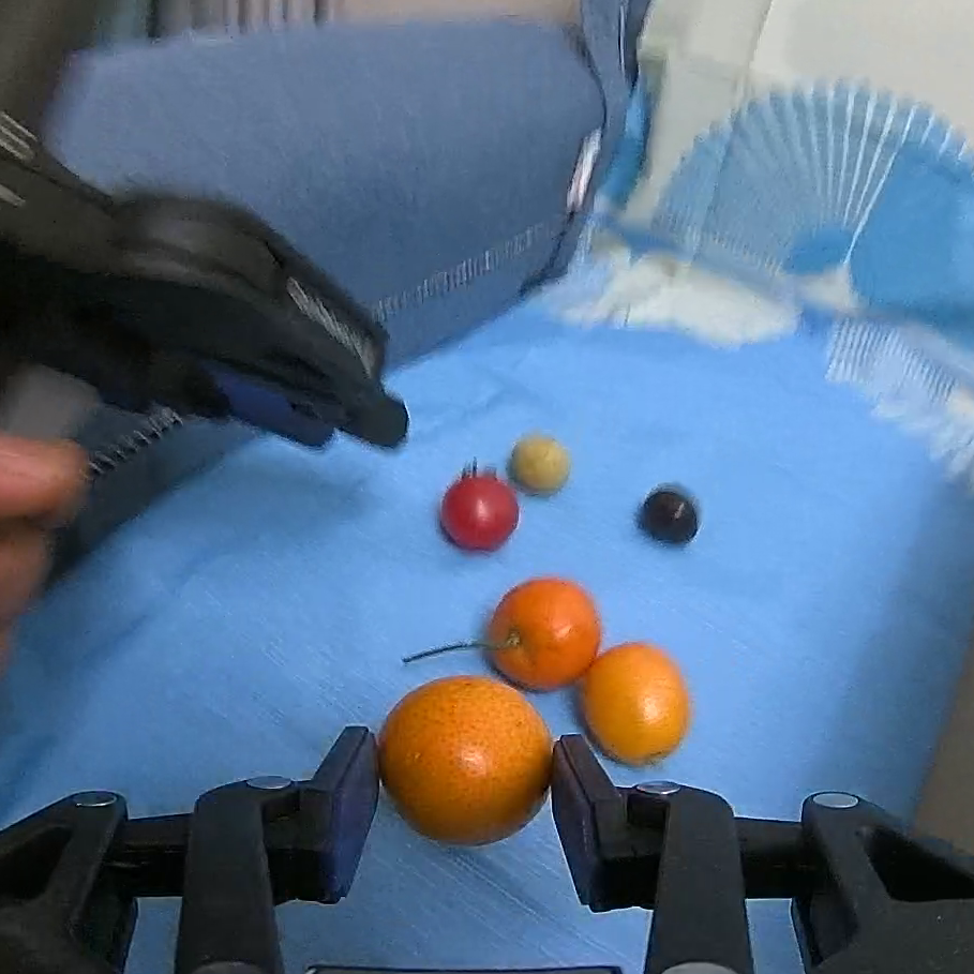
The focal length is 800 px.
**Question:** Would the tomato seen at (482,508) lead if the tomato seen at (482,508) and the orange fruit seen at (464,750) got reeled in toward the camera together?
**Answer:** no

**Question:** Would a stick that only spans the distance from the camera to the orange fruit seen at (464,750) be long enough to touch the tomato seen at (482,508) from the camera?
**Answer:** no

